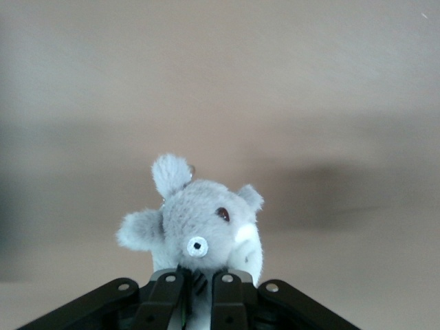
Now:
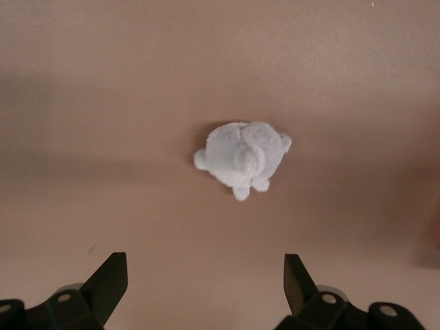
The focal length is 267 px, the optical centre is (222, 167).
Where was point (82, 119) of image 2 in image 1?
[137, 183]
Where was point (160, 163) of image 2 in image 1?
hidden
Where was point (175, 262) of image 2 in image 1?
hidden
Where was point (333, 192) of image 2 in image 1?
[408, 222]
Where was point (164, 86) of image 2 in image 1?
[211, 139]
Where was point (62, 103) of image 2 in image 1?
[118, 171]
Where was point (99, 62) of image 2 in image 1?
[147, 128]
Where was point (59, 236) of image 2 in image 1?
hidden
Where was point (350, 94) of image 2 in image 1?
[412, 114]
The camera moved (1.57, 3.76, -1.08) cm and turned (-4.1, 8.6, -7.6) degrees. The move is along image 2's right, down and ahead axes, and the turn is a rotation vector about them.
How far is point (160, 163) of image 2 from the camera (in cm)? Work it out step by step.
Match in image 1: hidden, so can't triangulate
Depth: about 34.9 cm
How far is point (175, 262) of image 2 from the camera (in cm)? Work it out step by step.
Match in image 1: hidden, so can't triangulate
Depth: about 40.4 cm
